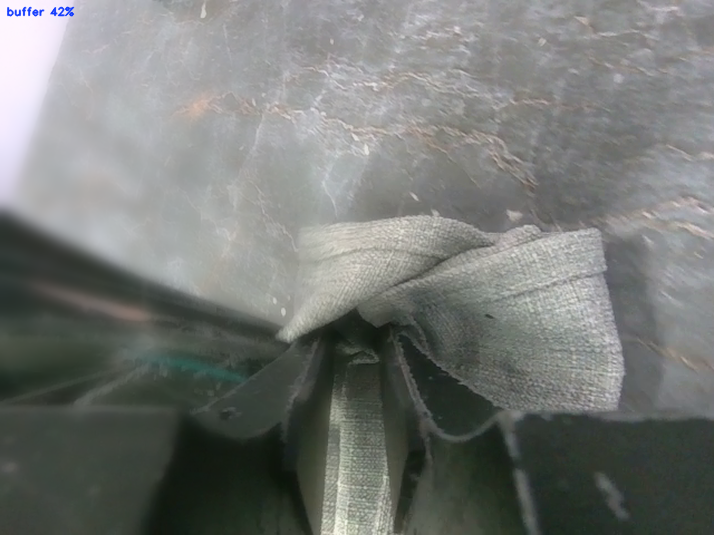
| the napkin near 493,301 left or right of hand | right |
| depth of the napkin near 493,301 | 5 inches |
